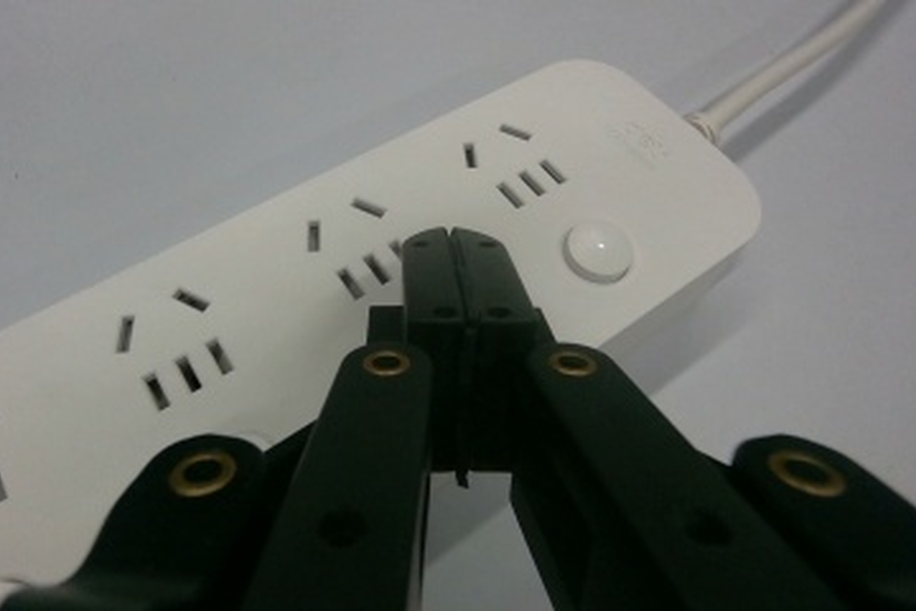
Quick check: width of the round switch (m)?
0.015 meters
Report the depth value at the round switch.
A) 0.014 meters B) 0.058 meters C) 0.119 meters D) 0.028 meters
C) 0.119 meters
